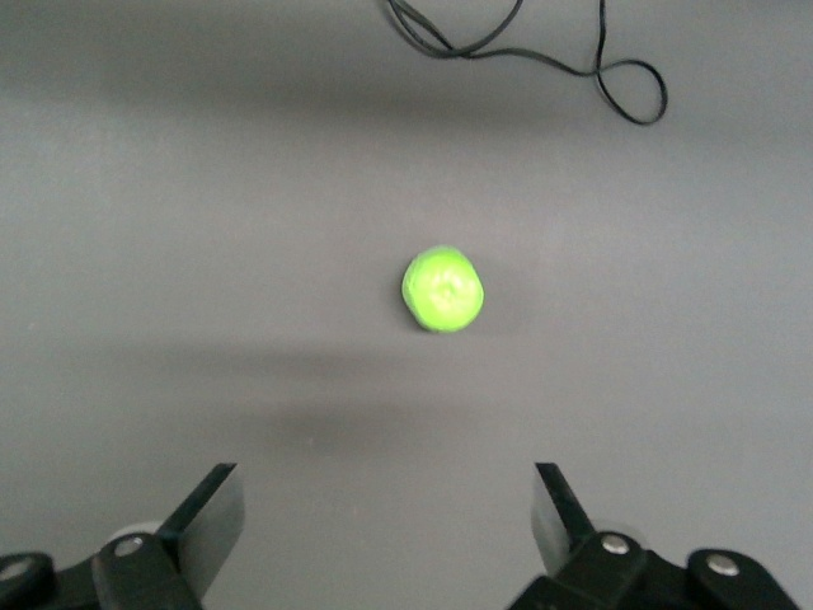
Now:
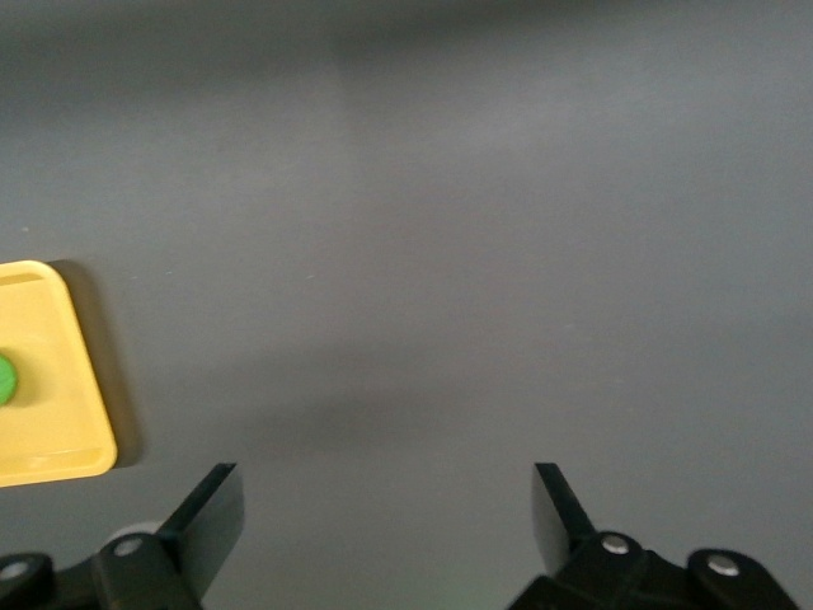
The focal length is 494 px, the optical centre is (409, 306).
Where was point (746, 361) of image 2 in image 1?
[485, 525]
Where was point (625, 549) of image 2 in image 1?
on the gripper
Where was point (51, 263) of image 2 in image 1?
out of view
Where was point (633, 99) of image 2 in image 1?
[406, 229]
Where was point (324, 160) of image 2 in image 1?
[65, 211]
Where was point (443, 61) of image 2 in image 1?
[216, 140]
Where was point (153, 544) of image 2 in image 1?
on the gripper
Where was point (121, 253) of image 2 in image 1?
out of view
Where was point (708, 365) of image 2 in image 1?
[446, 521]
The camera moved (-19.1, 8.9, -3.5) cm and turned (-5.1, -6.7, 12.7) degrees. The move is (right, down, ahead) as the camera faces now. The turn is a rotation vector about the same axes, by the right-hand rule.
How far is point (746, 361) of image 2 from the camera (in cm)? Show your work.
In image 1: (485, 525)
Lens distortion: small
Without the rotation = (485, 525) rotated by (5.1, 6.7, -12.7) degrees = (583, 452)
Shift in x = 583 - 746 = -163 px
Pixels from centre = 583 - 409 = 174 px
Depth = (focal length * move right - pixels from centre * move ahead) / shift = (494 * (-19.1) - 174 * (-3.5)) / (-163) = (-9435.4 - (-609)) / (-163) = -8826.4 / (-163) = 54.1 cm
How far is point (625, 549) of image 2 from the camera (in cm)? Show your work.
In image 1: it moves with the camera, so can't triangulate
Depth ~ 10.1 cm
